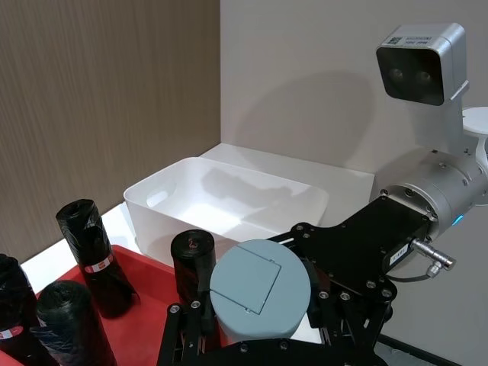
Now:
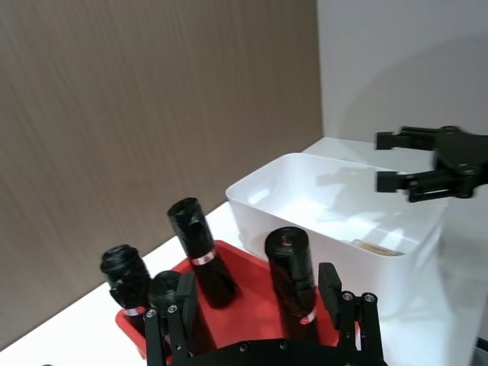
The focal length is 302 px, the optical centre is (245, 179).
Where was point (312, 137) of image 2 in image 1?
[210, 142]
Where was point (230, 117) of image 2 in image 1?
[129, 115]
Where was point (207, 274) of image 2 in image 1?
[102, 282]
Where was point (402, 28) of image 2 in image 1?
[292, 53]
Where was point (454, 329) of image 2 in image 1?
hidden
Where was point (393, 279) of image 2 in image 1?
hidden
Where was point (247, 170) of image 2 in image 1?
[144, 171]
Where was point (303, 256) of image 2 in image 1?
[208, 257]
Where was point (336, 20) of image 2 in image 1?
[237, 34]
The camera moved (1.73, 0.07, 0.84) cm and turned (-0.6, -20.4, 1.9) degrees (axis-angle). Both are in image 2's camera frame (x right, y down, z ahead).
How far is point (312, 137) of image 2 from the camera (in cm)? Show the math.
In image 1: (210, 142)
Lens distortion: small
With the camera's turn undone = (210, 142) rotated by (0.6, 20.4, -1.9) degrees = (318, 137)
Disparity in x = 318 − 312 = 6 px, too small to triangulate
Depth by eye ≈ 91.5 cm
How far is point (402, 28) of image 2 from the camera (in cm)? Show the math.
In image 1: (292, 53)
Lens distortion: small
With the camera's turn undone = (292, 53) rotated by (0.6, 20.4, -1.9) degrees = (409, 29)
Disparity in x = 409 − 402 = 7 px, too small to triangulate
Depth by eye ≈ 68.2 cm
